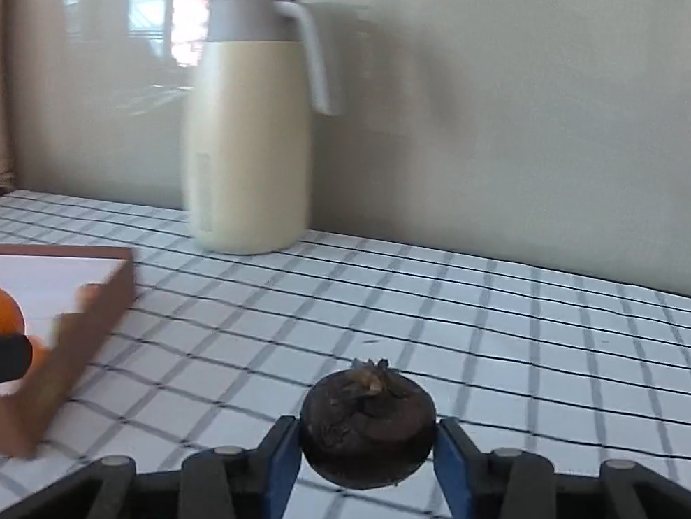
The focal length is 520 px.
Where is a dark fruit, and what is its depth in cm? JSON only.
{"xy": [367, 431], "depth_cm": 13.1}
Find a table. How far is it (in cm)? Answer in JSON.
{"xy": [626, 364], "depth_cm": 37.9}
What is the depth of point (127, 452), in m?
0.27
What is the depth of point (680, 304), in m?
0.48
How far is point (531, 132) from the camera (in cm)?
51.8
